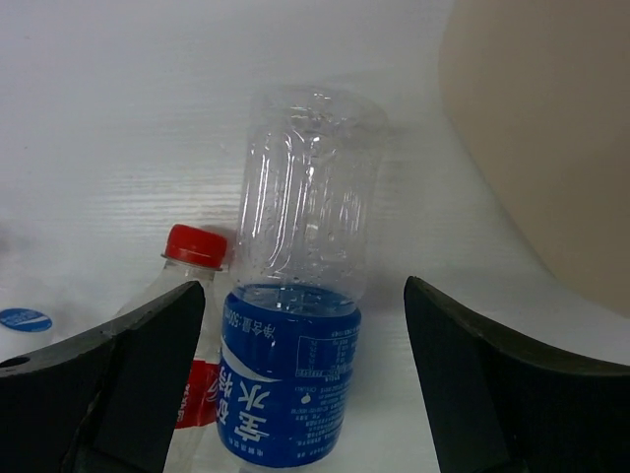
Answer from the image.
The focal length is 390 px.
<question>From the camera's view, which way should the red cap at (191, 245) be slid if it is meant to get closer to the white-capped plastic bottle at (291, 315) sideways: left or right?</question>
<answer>Right</answer>
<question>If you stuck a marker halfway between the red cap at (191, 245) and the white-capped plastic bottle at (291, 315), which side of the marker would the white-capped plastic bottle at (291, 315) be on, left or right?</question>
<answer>Right</answer>
